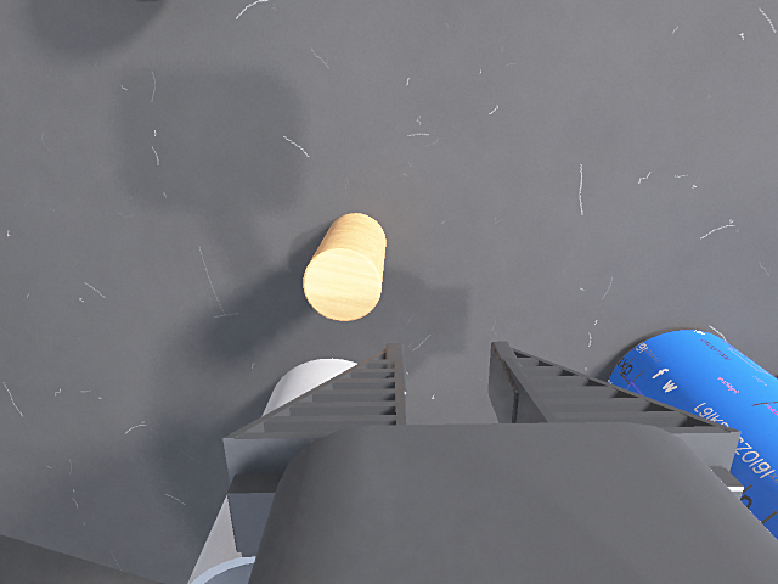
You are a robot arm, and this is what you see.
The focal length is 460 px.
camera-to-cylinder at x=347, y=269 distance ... 15.7 centimetres.
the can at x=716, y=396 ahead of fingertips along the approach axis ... 2.7 centimetres.
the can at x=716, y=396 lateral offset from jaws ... 10.7 centimetres right.
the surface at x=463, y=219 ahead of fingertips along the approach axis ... 8.1 centimetres.
